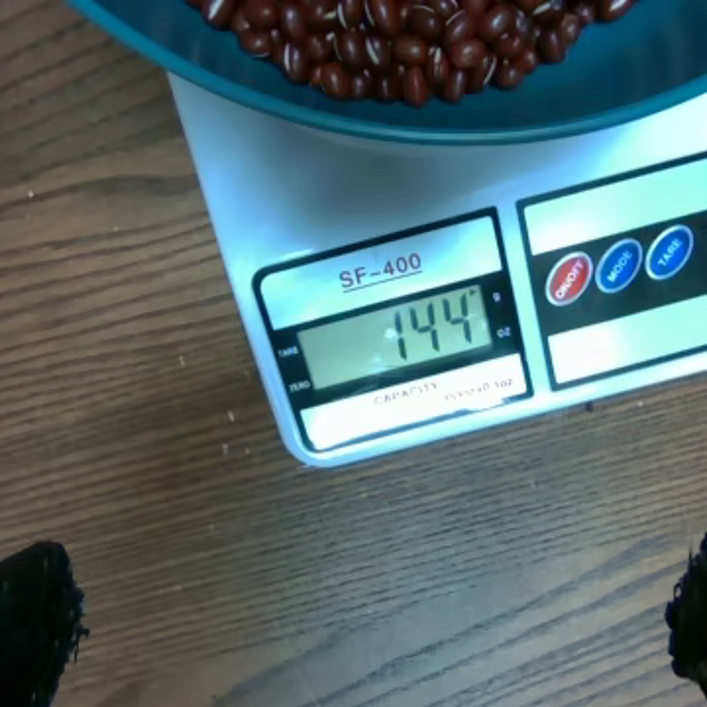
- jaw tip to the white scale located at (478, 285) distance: 10.0cm
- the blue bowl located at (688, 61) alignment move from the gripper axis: 4.7cm right, 7.0cm up
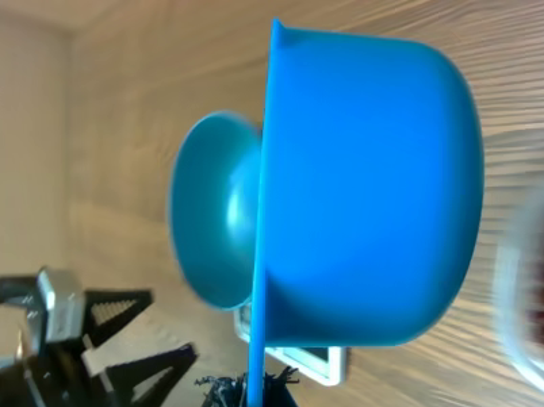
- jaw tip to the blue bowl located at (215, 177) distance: 36.6cm
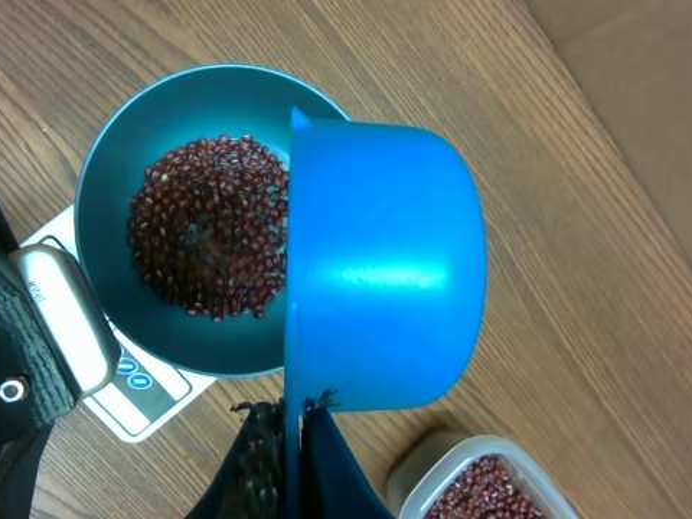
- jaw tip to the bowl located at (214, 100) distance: 22.4cm
